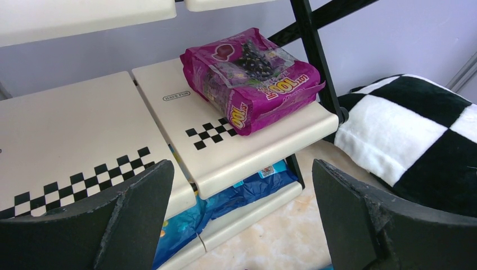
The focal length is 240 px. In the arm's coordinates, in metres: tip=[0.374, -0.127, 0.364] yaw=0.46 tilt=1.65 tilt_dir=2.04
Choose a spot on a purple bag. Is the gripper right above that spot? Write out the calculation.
Purple bag: pixel (259, 84)
Going straight down, the gripper lands at: (231, 240)
Offset right in the image ≈ 0.026 m
Offset up in the image ≈ 0.170 m
Image right, in the arm's axes = (cos(yaw), sin(yaw)) = (cos(0.46), sin(0.46)) = (0.896, 0.444)
Image up, in the arm's axes = (-sin(yaw), cos(yaw)) = (-0.444, 0.896)
Move = offset right × image right + offset up × image up = 0.026 × (0.896, 0.444) + 0.170 × (-0.444, 0.896) = (-0.052, 0.164) m
Goal = tip + move = (0.374, -0.127) + (-0.052, 0.164) = (0.322, 0.037) m
Distance to move = √((-0.052)² + 0.164²) = 0.172 m
Lined up (within 0.02 m)? 0.172 ≥ 0.02, so no
